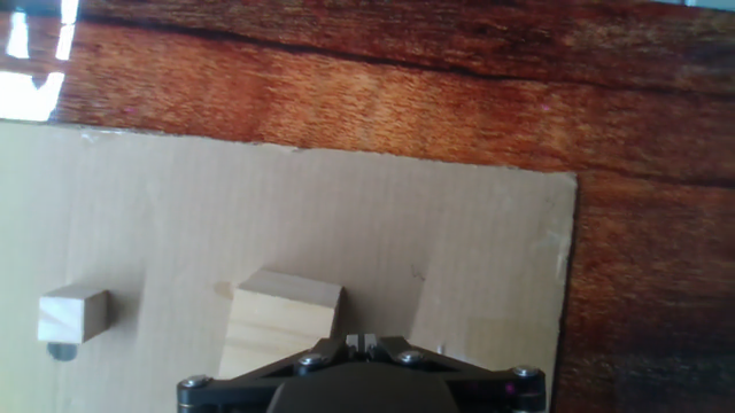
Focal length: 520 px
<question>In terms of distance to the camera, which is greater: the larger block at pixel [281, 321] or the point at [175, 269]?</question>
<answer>The point at [175, 269] is the more distant one.</answer>
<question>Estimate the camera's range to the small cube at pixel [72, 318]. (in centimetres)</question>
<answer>Roughly 33.3 centimetres.</answer>
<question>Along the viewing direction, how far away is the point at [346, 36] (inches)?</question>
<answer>About 14.1 inches.</answer>
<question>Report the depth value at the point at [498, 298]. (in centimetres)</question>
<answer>That's 36.3 centimetres.</answer>
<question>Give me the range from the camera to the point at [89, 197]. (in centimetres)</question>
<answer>I'd say 36.0 centimetres.</answer>
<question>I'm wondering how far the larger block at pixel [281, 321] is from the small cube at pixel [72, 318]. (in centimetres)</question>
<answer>About 14.1 centimetres apart.</answer>
